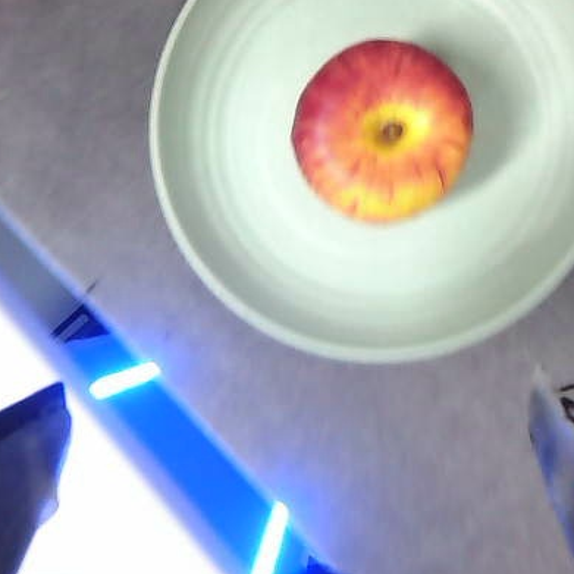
What distance is the apple at pixel (382, 129) from the camera at? 241 millimeters
What distance is the plate at pixel (266, 260) from the camera at? 313 millimeters
Left/right offset of the plate at pixel (266, 260) with respect to the end effector? left: 19 millimeters
sideways move needed to align with the apple at pixel (382, 129)? right: 28 millimeters
